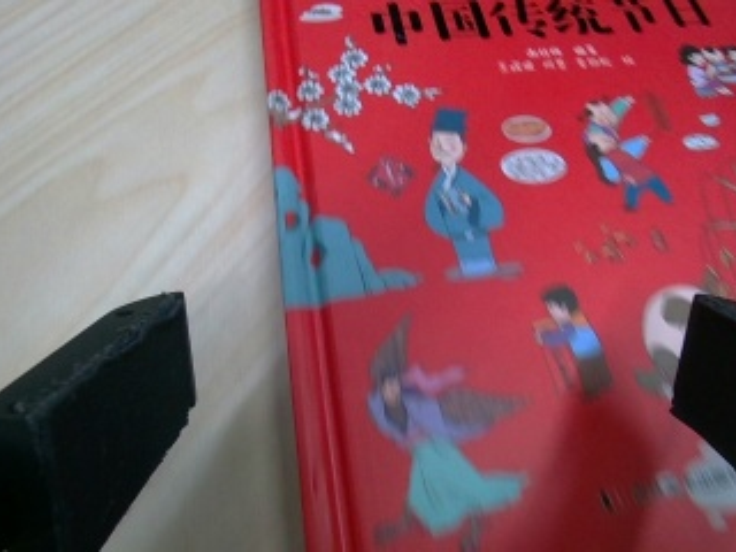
Query: Please compare pixel (716, 256) and pixel (256, 81) and say which is nearer to the camera. Answer in a sentence.
Result: From the camera's viewpoint, the closer of pixel (716, 256) and pixel (256, 81) is pixel (716, 256).
Query: Checking: how far is pixel (35, 265) from my camera right now? Answer in a sentence.
Result: The picture puts pixel (35, 265) at a depth of 12.0 cm.
Query: is the camera less than 10 cm away from pixel (619, 93)
(yes/no)
Result: no
Query: Can you tell how far pixel (571, 24) is from the camera? Answer in a sentence.
Result: The distance between the lens and pixel (571, 24) is 14.7 cm.
